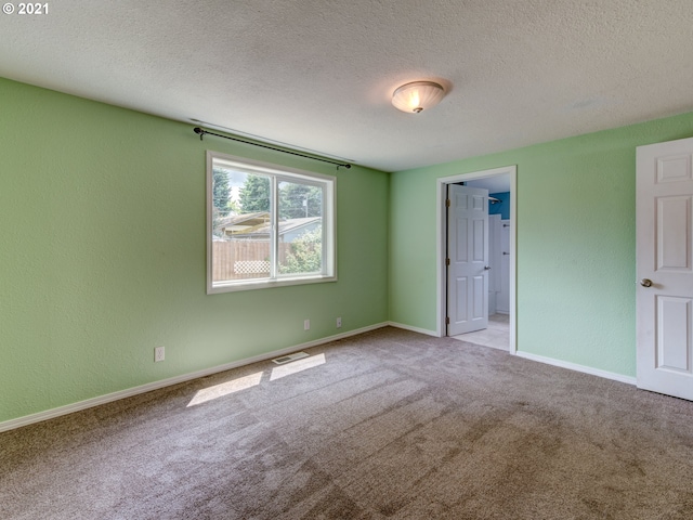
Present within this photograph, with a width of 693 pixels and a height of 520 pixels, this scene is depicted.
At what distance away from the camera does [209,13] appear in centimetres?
158

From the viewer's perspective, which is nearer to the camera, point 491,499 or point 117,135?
point 491,499

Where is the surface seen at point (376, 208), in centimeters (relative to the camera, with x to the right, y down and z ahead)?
(44, -76, 479)

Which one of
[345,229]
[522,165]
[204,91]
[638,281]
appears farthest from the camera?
[345,229]

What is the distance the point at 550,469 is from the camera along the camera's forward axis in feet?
5.91

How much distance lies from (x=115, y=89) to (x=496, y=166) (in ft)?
12.3

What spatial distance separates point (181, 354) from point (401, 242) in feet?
10.6

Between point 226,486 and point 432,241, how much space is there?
363 cm

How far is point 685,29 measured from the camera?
1.66m

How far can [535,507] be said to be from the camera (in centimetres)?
154

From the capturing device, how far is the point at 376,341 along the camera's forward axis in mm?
4164

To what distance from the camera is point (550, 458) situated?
1.90m

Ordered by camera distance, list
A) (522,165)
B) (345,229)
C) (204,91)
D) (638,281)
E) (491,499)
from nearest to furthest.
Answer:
1. (491,499)
2. (204,91)
3. (638,281)
4. (522,165)
5. (345,229)

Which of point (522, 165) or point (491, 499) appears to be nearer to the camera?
point (491, 499)

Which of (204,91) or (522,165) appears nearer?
(204,91)

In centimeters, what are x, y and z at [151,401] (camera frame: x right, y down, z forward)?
(-157, 114, 260)

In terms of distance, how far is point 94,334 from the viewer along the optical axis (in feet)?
8.26

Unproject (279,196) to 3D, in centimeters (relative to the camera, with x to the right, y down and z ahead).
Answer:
(-77, -74, 375)

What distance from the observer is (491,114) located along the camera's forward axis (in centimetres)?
271

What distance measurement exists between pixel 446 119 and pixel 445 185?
5.48ft

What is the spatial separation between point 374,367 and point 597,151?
3.04m

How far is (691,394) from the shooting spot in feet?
8.40

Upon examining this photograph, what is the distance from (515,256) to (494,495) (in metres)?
2.71
